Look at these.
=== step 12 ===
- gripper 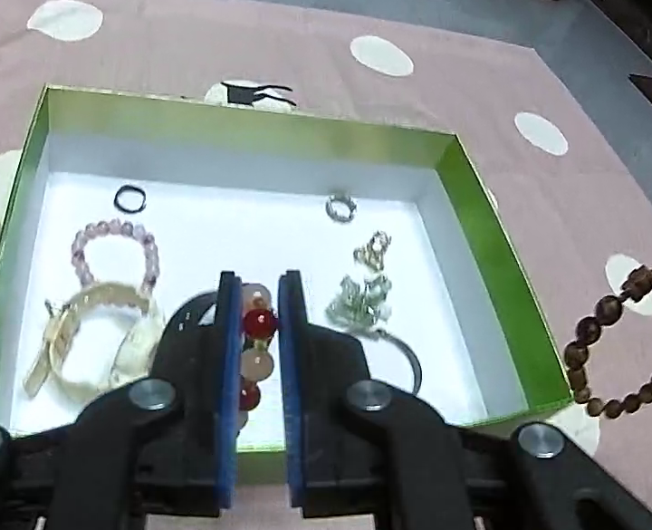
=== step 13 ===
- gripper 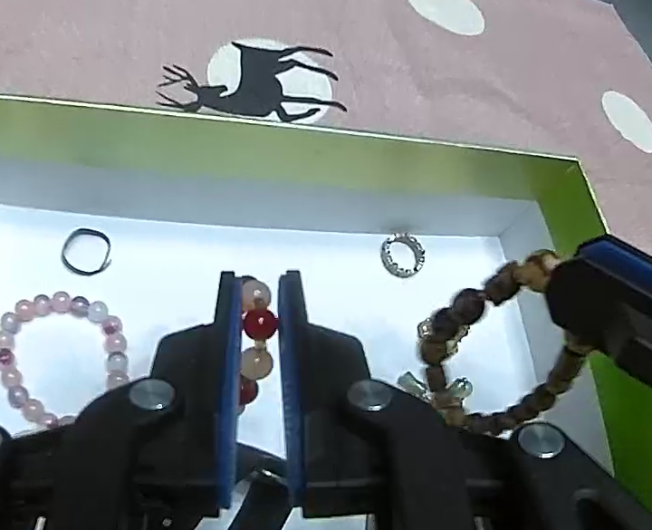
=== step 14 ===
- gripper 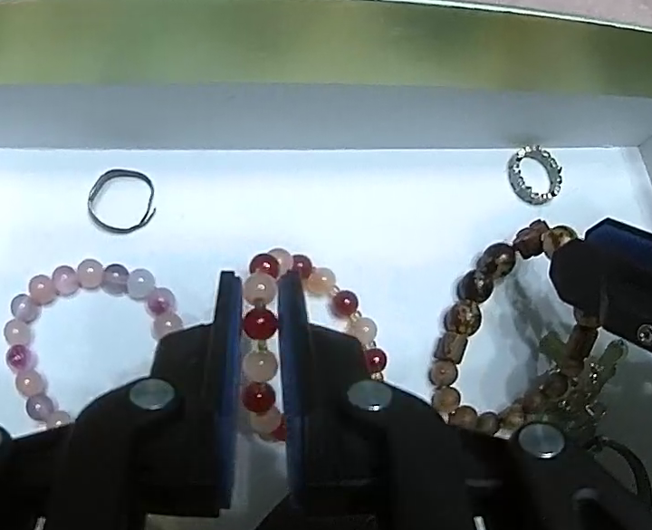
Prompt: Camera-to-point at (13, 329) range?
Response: Around 5.6 inches.

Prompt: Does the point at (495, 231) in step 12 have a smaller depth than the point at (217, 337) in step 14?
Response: No.

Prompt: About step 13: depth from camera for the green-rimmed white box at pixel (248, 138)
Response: Around 7.5 inches.

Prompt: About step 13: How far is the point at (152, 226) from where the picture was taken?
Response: Around 9.1 inches.

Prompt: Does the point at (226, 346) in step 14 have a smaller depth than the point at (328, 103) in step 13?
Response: Yes.

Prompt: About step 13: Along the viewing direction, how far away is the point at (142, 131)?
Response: Around 7.0 inches.

